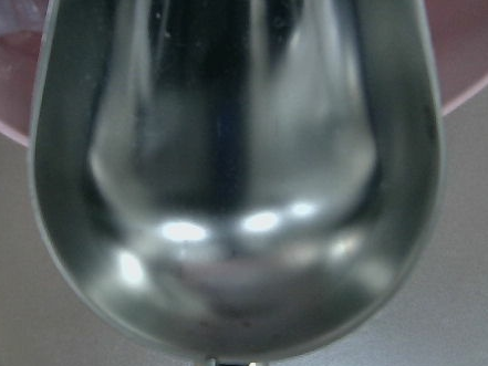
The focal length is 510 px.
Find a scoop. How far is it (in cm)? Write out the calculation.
Location: (237, 145)
Opposite edges: (31, 168), (439, 168)
Apparent size = 439 - 31 = 408 px
Real size: about 10.4 cm
Depth = focal length * real size / apparent size = 510 * 10.4 / 408 = 13.0 cm
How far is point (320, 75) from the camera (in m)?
0.136
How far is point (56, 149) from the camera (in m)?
0.131
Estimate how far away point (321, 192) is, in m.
0.132
